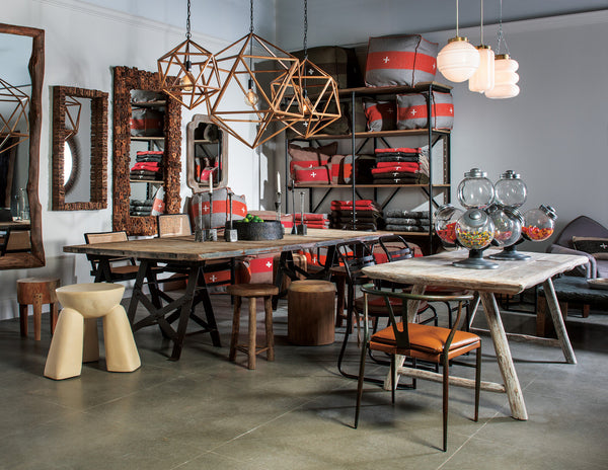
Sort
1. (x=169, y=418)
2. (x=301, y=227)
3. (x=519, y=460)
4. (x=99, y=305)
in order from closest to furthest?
(x=519, y=460) < (x=169, y=418) < (x=99, y=305) < (x=301, y=227)

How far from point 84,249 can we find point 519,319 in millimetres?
3656

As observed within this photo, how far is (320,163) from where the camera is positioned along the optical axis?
7828 mm

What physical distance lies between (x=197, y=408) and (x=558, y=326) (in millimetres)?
2385

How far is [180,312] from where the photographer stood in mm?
4289

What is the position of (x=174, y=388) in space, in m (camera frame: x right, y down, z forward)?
(-0.74, 0.87, 3.56)

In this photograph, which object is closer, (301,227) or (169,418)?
(169,418)

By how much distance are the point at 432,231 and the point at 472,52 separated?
3315 mm

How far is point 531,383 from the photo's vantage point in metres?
3.65

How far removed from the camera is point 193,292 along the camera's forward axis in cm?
416

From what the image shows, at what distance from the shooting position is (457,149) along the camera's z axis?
7.24 meters

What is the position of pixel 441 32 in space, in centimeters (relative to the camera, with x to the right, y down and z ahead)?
(160, -236, 729)

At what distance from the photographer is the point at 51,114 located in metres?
5.65

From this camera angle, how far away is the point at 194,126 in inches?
279

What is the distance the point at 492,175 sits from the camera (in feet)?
23.2

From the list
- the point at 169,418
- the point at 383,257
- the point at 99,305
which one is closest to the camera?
the point at 169,418

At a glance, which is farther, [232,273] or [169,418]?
[232,273]

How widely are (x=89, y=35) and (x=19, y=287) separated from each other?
2.61m

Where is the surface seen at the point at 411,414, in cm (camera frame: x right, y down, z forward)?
(54, 90, 314)

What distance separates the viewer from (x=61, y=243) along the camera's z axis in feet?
19.2

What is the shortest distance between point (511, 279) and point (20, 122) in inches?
171

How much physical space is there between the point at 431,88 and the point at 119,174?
11.2ft

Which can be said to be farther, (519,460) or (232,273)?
(232,273)
